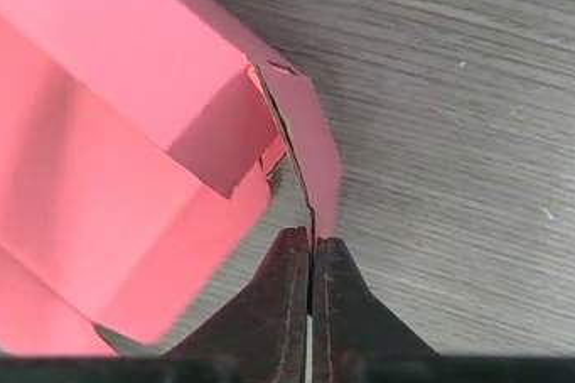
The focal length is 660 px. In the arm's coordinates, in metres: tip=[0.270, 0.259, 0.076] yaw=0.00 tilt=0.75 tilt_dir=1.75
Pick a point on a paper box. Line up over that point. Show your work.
Paper box: pixel (29, 108)
Spot straight below the gripper: (346, 202)
Gap right in the image ≈ -0.099 m
Gap up in the image ≈ 0.029 m
Image right, in the arm's axes = (cos(yaw), sin(yaw)) = (cos(0.00), sin(0.00)) = (1.000, 0.000)
Image up, in the arm's axes = (-sin(yaw), cos(yaw)) = (0.000, 1.000)
Move = gap right × image right + gap up × image up = -0.099 × (1.000, 0.000) + 0.029 × (0.000, 1.000) = (-0.099, 0.029) m
Goal = tip + move = (0.270, 0.259) + (-0.099, 0.029) = (0.171, 0.288) m
Distance to move = √((-0.099)² + 0.029²) = 0.103 m
Lined up already (within 0.02 m)? 0.103 ≥ 0.02, so no
